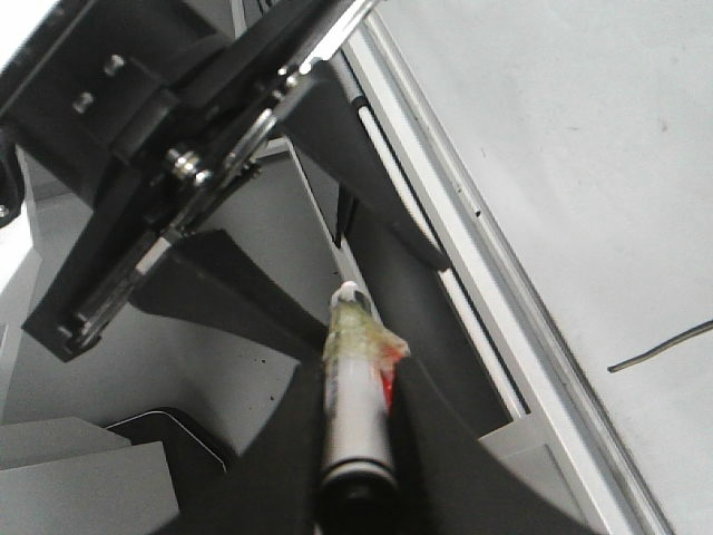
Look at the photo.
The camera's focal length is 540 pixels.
Query: Depth to the spot at pixel <627, 509>, please. In inches, please. Roughly is fine.
Result: 12 inches from the camera.
Query: Would you say the spot at pixel <524, 367> is behind the spot at pixel <97, 104>, depth-wise, from the camera's view?
Result: yes
Query: Looking at this photo, what's the depth of the spot at pixel <222, 70> (inches)? Roughly is fine.
Result: The spot at pixel <222, 70> sits about 6 inches away.
Query: What's the distance from my viewpoint to the spot at pixel <147, 183> (inches)? Roughly is fine.
Result: The spot at pixel <147, 183> sits about 6 inches away.
Query: Could you check which is nearer to the camera, the spot at pixel <59, 284> or the spot at pixel <77, 475>?
Result: That's the spot at pixel <59, 284>.
Query: Between the spot at pixel <627, 509> and the spot at pixel <524, 367>, how far is it (inches)? Roughly is fine.
Result: I get 4 inches.
